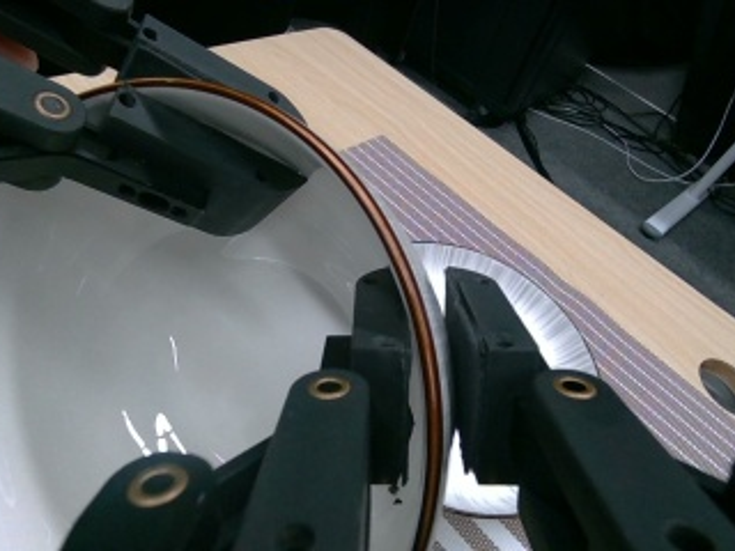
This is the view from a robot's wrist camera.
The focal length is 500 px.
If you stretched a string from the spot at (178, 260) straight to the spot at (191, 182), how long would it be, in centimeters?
My estimate is 3.5 cm.
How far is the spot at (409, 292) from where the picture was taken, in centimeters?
It's 7.9 cm away.
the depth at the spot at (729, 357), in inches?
I'd say 15.6 in.
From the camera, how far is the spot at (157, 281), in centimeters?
The camera is 13.1 cm from the spot at (157, 281).
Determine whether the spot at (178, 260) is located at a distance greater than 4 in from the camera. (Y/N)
Y
